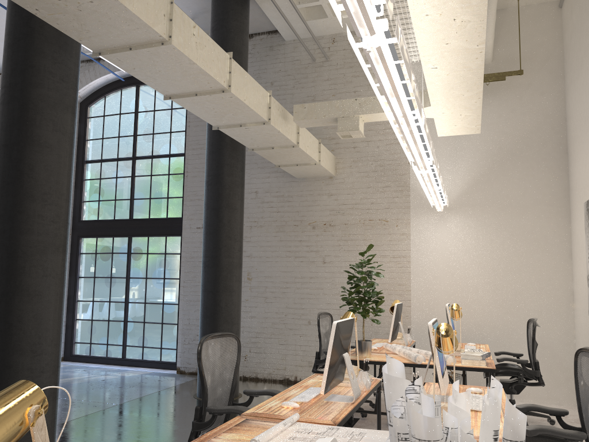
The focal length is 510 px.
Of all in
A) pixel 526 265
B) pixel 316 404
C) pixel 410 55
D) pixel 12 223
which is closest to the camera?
pixel 316 404

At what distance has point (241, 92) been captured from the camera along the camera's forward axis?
4438mm

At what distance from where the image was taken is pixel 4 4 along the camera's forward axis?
24.5 feet

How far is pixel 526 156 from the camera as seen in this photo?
667 cm

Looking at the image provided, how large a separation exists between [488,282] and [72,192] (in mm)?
7252

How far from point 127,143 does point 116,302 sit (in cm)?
284

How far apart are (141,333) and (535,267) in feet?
20.4

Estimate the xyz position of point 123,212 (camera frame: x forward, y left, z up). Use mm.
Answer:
(9050, 3026, 288)

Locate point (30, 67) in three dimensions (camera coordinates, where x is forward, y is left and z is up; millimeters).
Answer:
(3636, 1884, 1153)

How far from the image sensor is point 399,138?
12.1 ft

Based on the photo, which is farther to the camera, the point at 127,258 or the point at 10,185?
the point at 127,258

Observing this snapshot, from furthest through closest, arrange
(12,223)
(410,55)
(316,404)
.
(410,55) → (12,223) → (316,404)

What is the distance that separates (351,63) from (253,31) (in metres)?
1.73

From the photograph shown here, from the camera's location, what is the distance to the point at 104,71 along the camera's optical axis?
9118 millimetres

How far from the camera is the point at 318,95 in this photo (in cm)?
772

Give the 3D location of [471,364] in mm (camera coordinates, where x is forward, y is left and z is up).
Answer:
(4423, -1539, -1176)

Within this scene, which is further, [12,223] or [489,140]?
[489,140]

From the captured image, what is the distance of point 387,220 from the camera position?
7176mm

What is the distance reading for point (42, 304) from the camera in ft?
11.6

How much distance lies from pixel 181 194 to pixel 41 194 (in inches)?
202

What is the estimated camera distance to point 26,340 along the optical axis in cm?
347

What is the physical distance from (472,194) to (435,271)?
3.76ft

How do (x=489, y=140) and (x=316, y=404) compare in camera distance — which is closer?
(x=316, y=404)
